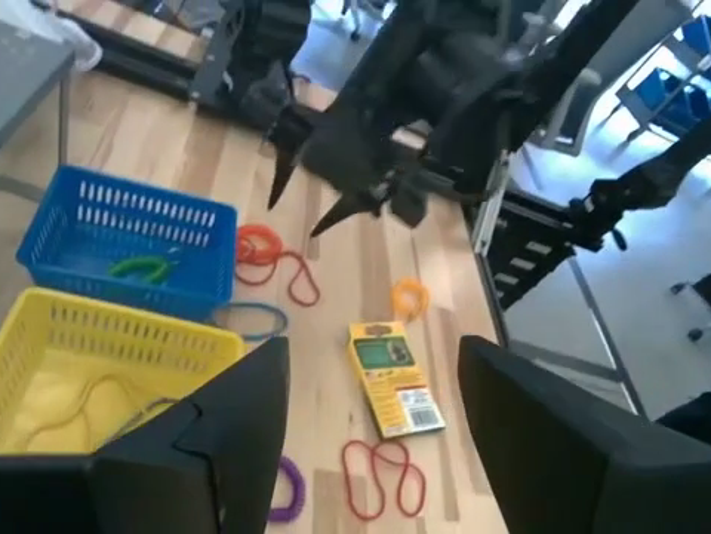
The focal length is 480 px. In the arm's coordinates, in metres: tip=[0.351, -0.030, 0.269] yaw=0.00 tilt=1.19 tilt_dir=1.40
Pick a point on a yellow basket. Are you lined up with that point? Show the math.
Yellow basket: at (82, 370)
Where the gripper would land if lowered straight down: below the image
Error right in the image ≈ -0.106 m
Error up in the image ≈ 0.138 m
Image right, in the arm's axes = (cos(yaw), sin(yaw)) = (cos(0.00), sin(0.00)) = (1.000, 0.000)
Image up, in the arm's axes = (-sin(yaw), cos(yaw)) = (0.000, 1.000)
Move = error right × image right + error up × image up = -0.106 × (1.000, 0.000) + 0.138 × (0.000, 1.000) = (-0.106, 0.138) m
New position = tip + move = (0.351, -0.030) + (-0.106, 0.138) = (0.245, 0.108) m
Distance to move = √((-0.106)² + 0.138²) = 0.174 m
Lined up (within 0.02 m)? 0.174 ≥ 0.02, so no
